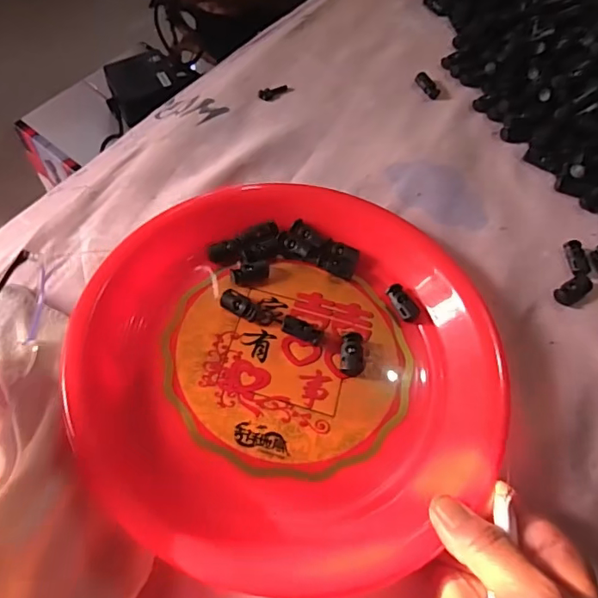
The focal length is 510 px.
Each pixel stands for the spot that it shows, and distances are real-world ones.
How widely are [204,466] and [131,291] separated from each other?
124 mm

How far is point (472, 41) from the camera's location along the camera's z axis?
488mm

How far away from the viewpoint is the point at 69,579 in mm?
260

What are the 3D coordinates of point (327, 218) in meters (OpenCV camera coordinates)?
(0.019, -0.061, 0.380)

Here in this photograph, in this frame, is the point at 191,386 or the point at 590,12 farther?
the point at 590,12

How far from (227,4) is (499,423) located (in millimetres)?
636

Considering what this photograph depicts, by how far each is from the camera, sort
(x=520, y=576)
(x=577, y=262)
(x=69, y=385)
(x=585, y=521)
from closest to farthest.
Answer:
(x=520, y=576) < (x=69, y=385) < (x=585, y=521) < (x=577, y=262)

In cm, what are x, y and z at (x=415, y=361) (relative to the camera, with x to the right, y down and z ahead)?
(7.4, 4.0, 34.1)

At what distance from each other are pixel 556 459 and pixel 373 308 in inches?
5.58

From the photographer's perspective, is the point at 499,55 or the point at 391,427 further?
the point at 499,55

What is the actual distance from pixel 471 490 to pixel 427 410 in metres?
0.053

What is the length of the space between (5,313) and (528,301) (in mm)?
360

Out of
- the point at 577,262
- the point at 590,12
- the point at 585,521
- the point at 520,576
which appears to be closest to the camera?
the point at 520,576

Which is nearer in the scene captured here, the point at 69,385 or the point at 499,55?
the point at 69,385

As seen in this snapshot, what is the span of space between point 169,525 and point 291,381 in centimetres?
10.9

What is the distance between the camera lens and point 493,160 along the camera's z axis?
43.8cm

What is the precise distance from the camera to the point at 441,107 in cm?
46.1

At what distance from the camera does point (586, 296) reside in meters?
0.385

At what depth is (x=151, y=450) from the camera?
0.277 metres

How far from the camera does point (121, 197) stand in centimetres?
38.1

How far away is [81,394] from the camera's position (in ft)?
0.923

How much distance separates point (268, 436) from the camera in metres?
0.301

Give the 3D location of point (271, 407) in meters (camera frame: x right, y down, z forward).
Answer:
(-0.018, 0.065, 0.310)
